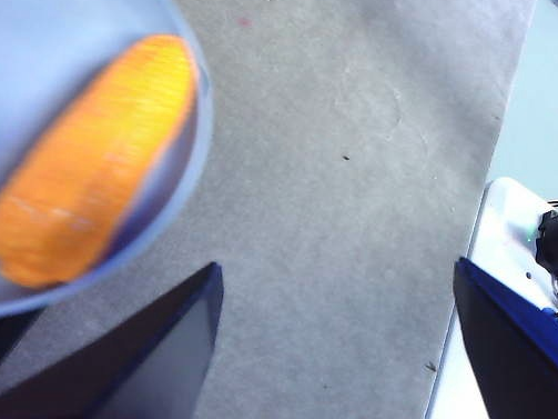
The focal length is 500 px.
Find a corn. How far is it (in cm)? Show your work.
Position in the image: (88, 180)
Edges: (9, 279), (185, 45)
Apparent size = √((185 − 9)² + (279 − 45)²) = 293 px
True size ≈ 15.8 cm
Depth = focal length × true size ÷ apparent size = 500 × 15.8 ÷ 293 = 27.0 cm
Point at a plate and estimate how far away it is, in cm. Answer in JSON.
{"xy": [43, 19], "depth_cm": 29.9}
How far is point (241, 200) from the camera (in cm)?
33.8
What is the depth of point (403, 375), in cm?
34.2
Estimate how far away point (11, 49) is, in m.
0.29
